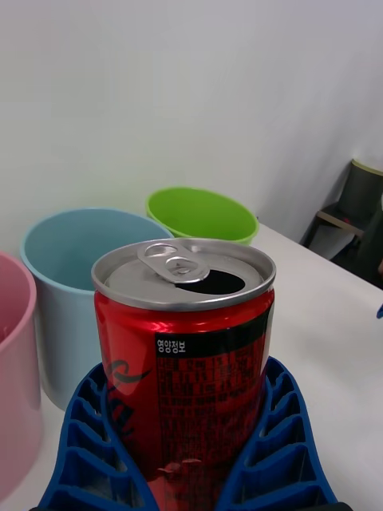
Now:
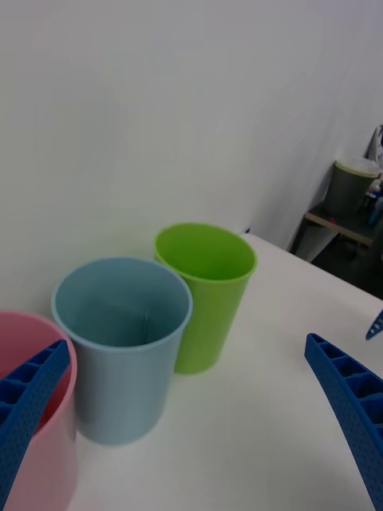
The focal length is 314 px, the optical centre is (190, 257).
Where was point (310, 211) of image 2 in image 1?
[323, 210]
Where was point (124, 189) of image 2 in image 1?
[120, 145]
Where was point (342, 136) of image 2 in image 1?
[362, 133]
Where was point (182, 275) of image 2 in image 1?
[172, 231]
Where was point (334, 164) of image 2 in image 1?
[351, 162]
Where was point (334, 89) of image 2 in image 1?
[356, 77]
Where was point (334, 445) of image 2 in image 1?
[333, 439]
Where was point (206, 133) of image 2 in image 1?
[213, 98]
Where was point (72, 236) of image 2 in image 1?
[58, 188]
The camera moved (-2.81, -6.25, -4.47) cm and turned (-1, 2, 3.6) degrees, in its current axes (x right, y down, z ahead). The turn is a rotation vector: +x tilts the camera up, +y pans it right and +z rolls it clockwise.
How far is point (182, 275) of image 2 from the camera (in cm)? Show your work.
In image 1: (172, 231)
Lens distortion: small
Corrected for the turn = (172, 231) rotated by (1, -2, -3.6) degrees = (159, 227)
Parallax in y = 227 − 275 = -48 px
Pixels from centre = 227 − 257 = -30 px
Depth = (focal length × move down − pixels from centre × move ahead) ÷ parallax = (314 × (-6.25) − (-30) × (-4.47)) ÷ (-48) = (-1962.5 − 134.1) ÷ (-48) = -2096.6 ÷ (-48) = 43.7 cm
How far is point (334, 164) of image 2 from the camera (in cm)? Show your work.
In image 1: (351, 162)
Lens distortion: small
Corrected for the turn = (351, 162) rotated by (1, -2, -3.6) degrees = (332, 148)
Parallax in y = 148 − 164 = -16 px
Pixels from centre = 148 − 257 = -109 px
Depth = (focal length × move down − pixels from centre × move ahead) ÷ parallax = (314 × (-6.25) − (-109) × (-4.47)) ÷ (-16) = (-1962.5 − 487.23) ÷ (-16) = -2449.73 ÷ (-16) = 153.1 cm
